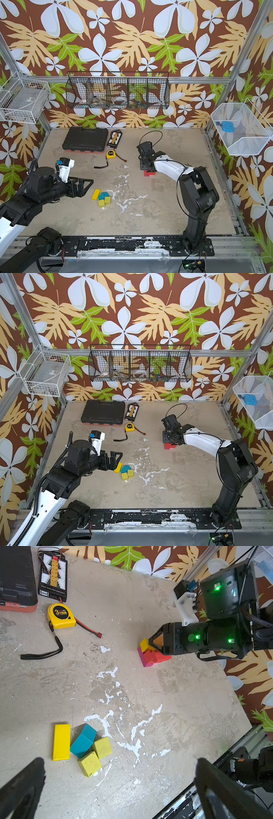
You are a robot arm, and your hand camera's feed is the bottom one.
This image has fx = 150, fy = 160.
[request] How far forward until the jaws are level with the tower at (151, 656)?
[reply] around 348 millimetres
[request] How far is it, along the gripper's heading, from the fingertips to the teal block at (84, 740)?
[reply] around 153 millimetres
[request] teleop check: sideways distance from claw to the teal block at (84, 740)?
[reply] left: 66 millimetres
